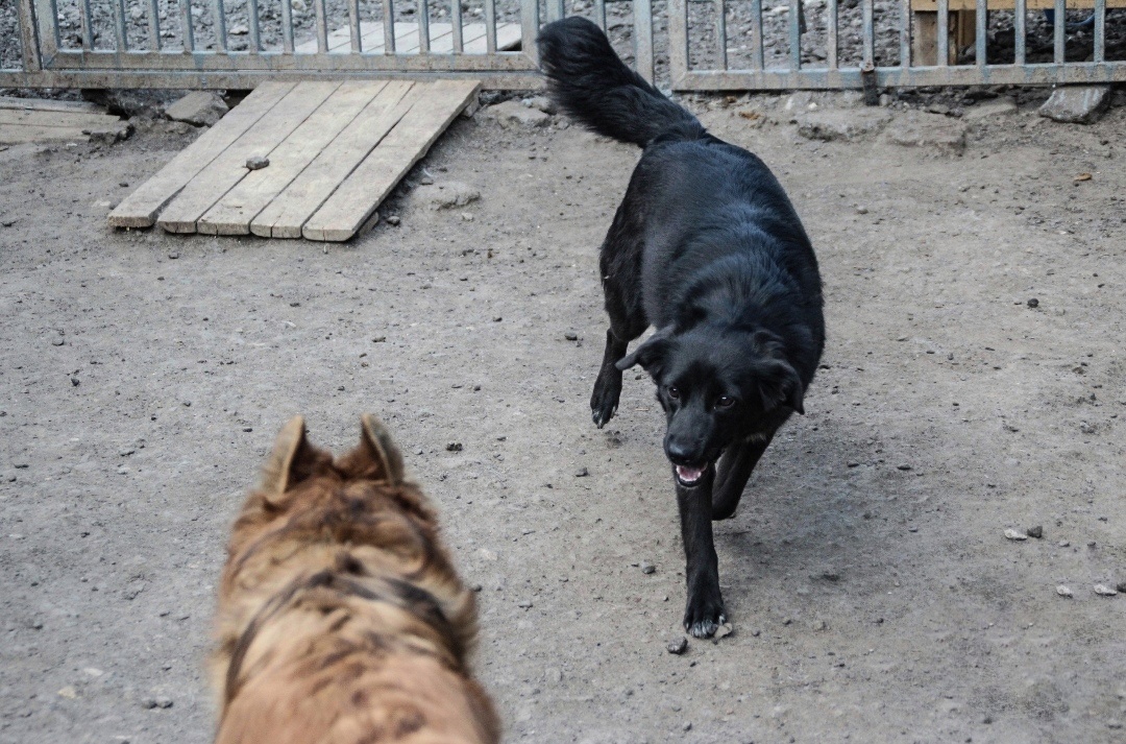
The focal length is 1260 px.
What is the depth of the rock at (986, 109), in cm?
739.5
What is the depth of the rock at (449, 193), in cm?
701.6
